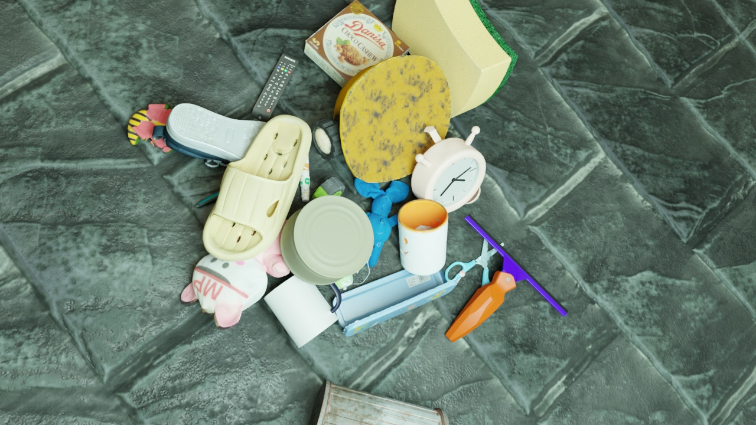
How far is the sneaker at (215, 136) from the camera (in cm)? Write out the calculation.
Edges: (154, 127), (247, 150)
Actual size across the line of sight ≈ 16.2 cm
Size in pixels = √((247 - 154)² + (150 - 127)²) = 96 px
Focal length ≈ 540 px
Depth = focal length × actual size / size in pixels = 540 × 16.2 / 96 = 91.1 cm
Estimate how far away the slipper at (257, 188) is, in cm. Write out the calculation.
Edges: (286, 115), (230, 261)
Actual size across the line of sight ≈ 23.9 cm
Size in pixels = √((286 - 230)² + (261 - 115)²) = 156 px
Depth = focal length × actual size / size in pixels = 540 × 23.9 / 156 = 82.7 cm
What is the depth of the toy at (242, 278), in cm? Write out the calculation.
Edges: (202, 311), (280, 234)
Actual size across the line of sight ≈ 17.5 cm
Size in pixels = √((280 - 202)² + (311 - 234)²) = 110 px
Depth = focal length × actual size / size in pixels = 540 × 17.5 / 110 = 85.9 cm
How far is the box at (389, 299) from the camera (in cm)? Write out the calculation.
Edges: (342, 329), (457, 281)
Actual size across the line of sight ≈ 20.9 cm
Size in pixels = √((457 - 342)² + (329 - 281)²) = 125 px
Depth = focal length × actual size / size in pixels = 540 × 20.9 / 125 = 90.3 cm
